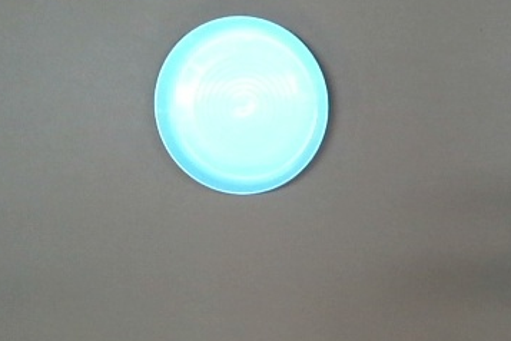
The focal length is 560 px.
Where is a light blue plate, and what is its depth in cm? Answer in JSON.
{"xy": [242, 86], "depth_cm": 59.2}
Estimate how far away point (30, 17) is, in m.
0.594
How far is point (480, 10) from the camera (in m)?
0.581
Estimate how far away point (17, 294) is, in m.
0.643
